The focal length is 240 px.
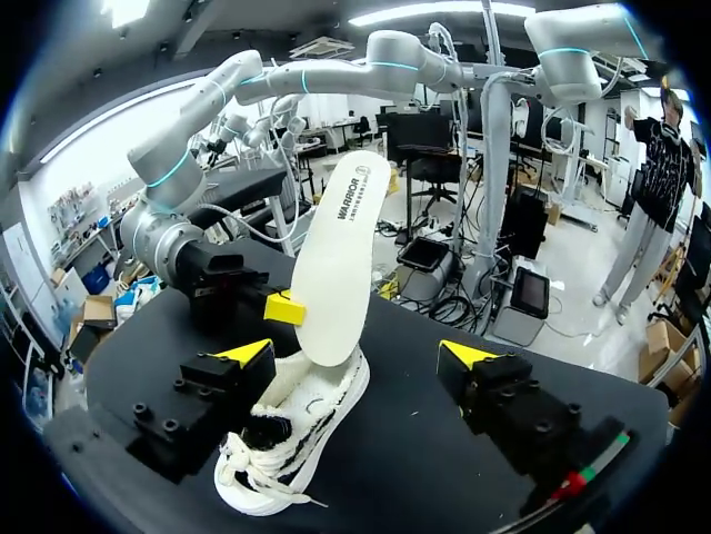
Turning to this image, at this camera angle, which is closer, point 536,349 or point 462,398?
point 462,398

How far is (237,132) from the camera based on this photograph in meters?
1.087

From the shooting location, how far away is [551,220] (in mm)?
2007

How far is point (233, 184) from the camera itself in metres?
1.299

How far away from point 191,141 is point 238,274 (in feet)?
6.926

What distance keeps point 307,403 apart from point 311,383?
2.7cm

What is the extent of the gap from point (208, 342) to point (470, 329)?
3.485ft

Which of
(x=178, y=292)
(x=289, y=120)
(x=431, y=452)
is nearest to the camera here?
(x=431, y=452)

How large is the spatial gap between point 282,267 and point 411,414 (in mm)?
385

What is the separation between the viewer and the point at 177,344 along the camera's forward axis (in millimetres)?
331

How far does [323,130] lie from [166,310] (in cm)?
577.5

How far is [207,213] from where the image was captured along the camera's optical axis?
104.7cm

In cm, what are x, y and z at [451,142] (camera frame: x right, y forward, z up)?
(58.9, 125.8, 74.4)

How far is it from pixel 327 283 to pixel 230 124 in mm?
1325

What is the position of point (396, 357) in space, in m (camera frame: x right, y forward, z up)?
(0.052, 0.296, -0.130)

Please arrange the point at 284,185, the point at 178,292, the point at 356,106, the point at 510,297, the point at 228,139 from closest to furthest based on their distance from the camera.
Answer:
the point at 178,292, the point at 510,297, the point at 228,139, the point at 284,185, the point at 356,106

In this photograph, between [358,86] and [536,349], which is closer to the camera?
[358,86]

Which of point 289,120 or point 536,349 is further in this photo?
point 289,120

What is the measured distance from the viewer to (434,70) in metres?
0.477

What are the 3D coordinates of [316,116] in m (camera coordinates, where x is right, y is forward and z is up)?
(-1.044, 5.021, 3.638)

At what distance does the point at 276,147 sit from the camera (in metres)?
1.791

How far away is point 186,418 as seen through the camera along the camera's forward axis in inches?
1.61

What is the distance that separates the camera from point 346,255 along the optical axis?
23.3 centimetres
